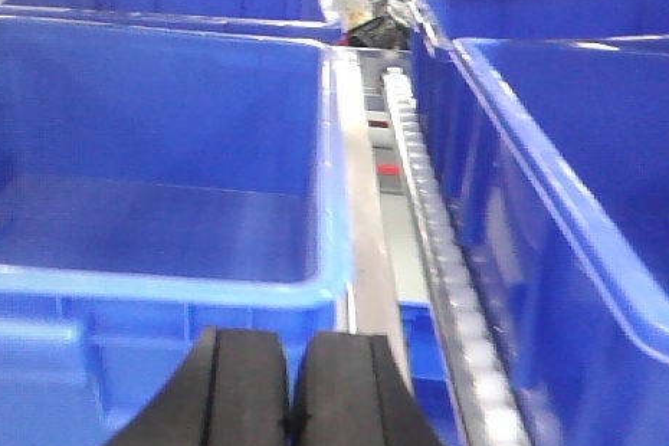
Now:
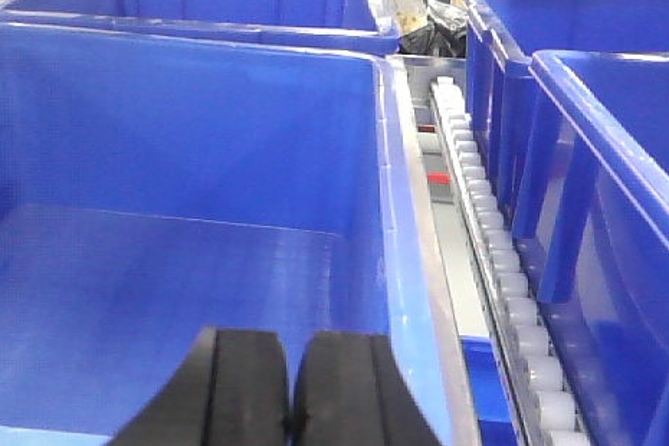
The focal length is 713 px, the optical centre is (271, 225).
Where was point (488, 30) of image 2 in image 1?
[422, 23]
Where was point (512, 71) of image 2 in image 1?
[439, 56]
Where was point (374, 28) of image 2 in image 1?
[323, 19]
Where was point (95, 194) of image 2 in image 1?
[85, 164]
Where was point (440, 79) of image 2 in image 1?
[390, 69]
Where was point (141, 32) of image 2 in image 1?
[123, 23]
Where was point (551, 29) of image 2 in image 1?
[484, 21]
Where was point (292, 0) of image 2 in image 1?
out of view
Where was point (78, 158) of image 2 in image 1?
[70, 133]
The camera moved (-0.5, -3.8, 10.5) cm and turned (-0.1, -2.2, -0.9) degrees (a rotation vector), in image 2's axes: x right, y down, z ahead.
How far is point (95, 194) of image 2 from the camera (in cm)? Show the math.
Match in image 1: (85, 164)
Lens distortion: small
With the camera's turn undone = (85, 164) rotated by (0.1, 2.2, 0.9) degrees = (115, 161)
Shift in y = 161 - 194 = -33 px
Pixels from centre = 161 - 225 = -64 px
Depth = (focal length * move down - pixels from centre * move ahead) / shift = (713 * (-3.8) - (-64) * 10.5) / (-33) = (-2709.4 - (-672)) / (-33) = -2037.4 / (-33) = 61.7 cm
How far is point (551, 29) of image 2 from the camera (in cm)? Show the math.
Match in image 1: (484, 21)
Lens distortion: small
With the camera's turn undone = (484, 21) rotated by (0.1, 2.2, 0.9) degrees = (518, 21)
Shift in x = 518 - 551 = -33 px
Pixels from centre = 518 - 271 = 247 px
Depth = (focal length * move right - pixels from centre * move ahead) / shift = (713 * (-0.5) - 247 * 10.5) / (-33) = (-356.5 - 2593.5) / (-33) = -2950 / (-33) = 89.4 cm
